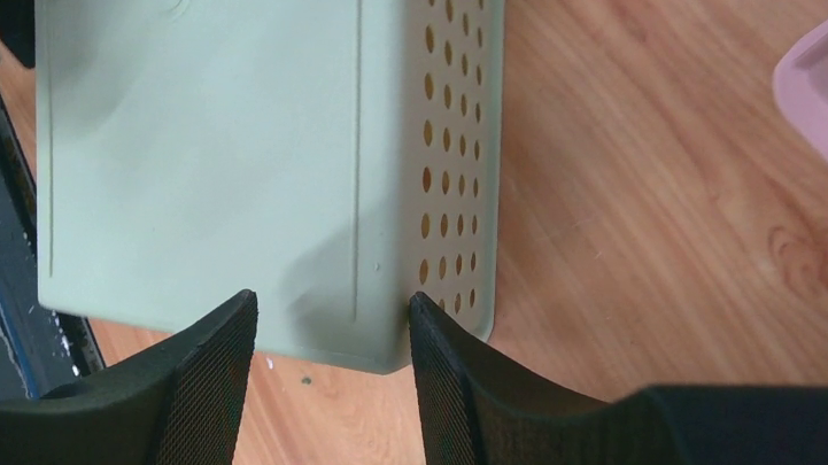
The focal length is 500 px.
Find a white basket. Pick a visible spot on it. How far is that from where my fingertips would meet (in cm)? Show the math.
Where the fingertips would meet: at (331, 303), depth ≈ 14.9 cm
White basket: at (269, 98), depth ≈ 16.1 cm
Forward = object depth − fingertip depth = 16.1 − 14.9 = 1.2 cm
Right of the fingertips ≈ -2.1 cm
Down from the fingertips ≈ -6.5 cm
Distance = √(forward² + right² + down²) = √(1.2² + (-2.1)² + (-6.5)²) = 6.9 cm
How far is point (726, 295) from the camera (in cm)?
17.0
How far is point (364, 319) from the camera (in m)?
0.145
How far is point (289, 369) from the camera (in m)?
0.266
